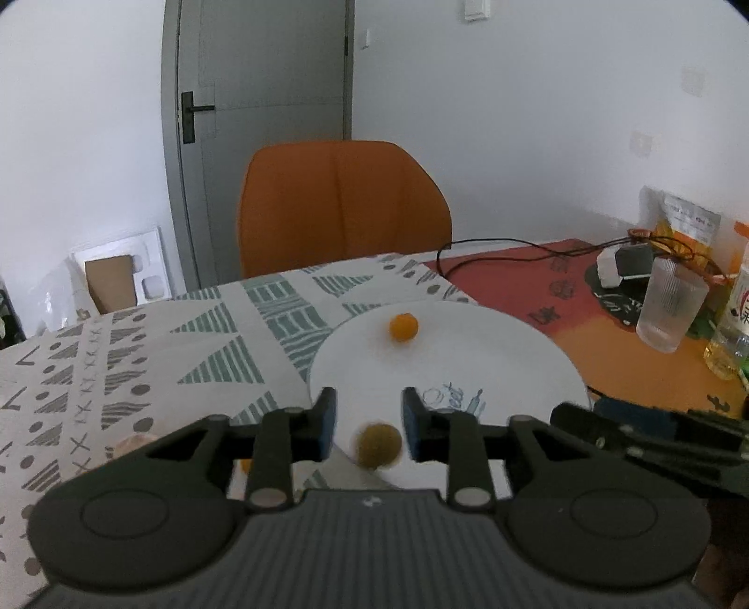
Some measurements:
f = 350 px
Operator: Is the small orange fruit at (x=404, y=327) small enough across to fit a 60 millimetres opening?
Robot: Yes.
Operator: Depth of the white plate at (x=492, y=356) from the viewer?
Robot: 296 millimetres.
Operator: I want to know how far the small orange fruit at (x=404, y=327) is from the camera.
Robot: 301 millimetres.
